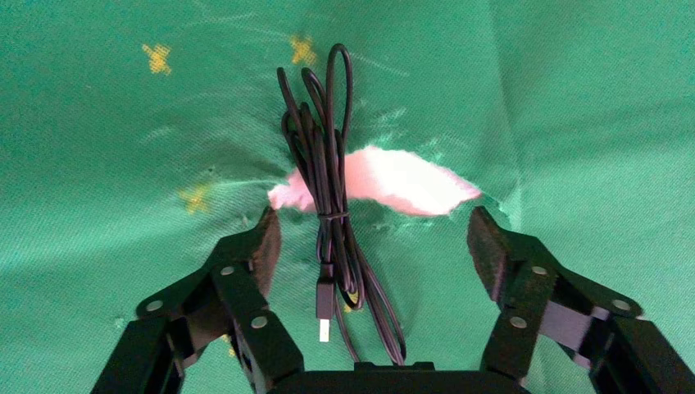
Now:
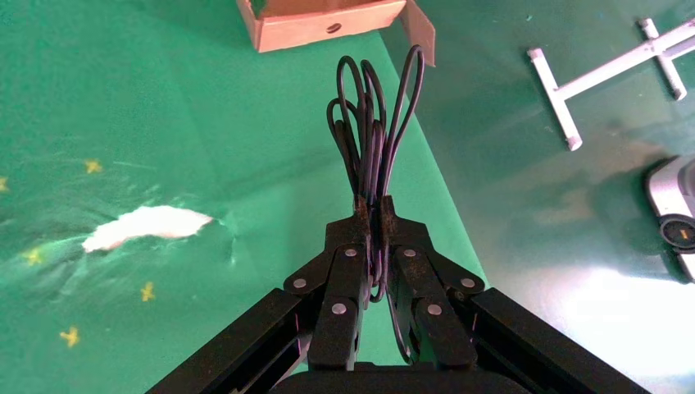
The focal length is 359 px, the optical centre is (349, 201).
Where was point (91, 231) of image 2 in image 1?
[283, 175]
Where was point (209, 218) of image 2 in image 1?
[476, 192]
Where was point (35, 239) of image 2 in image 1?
[201, 171]
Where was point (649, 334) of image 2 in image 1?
out of view
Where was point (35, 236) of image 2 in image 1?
[202, 166]
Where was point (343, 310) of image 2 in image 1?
on the gripper
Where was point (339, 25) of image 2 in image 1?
out of view
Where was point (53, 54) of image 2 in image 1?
out of view
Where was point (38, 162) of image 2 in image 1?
[219, 28]
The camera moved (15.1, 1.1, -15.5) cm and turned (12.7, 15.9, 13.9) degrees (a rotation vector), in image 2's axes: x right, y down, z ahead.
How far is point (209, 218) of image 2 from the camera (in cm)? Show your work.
Match in image 1: (476, 192)
Lens distortion: small
With the camera's turn undone = (476, 192) rotated by (-12.7, -15.9, -13.9) degrees = (377, 253)
Shift in x = 377 − 209 = 168 px
Pixels from centre = 377 − 349 = 28 px
Depth = (focal length × move right − pixels from centre × move ahead) ÷ shift = (359 × 15.1 − 28 × (-15.5)) ÷ 168 = (5420.9 − (-434)) ÷ 168 = 5854.9 ÷ 168 = 34.9 cm
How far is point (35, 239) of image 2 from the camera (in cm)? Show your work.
Match in image 1: (201, 171)
Lens distortion: small
With the camera's turn undone = (201, 171) rotated by (-12.7, -15.9, -13.9) degrees = (69, 310)
Shift in y = 310 − 239 = 71 px
Pixels from centre = 310 − 201 = 109 px
Depth = (focal length × move down − pixels from centre × move ahead) ÷ shift = (359 × 1.1 − 109 × (-15.5)) ÷ 71 = (394.9 − (-1689.5)) ÷ 71 = 2084.4 ÷ 71 = 29.4 cm
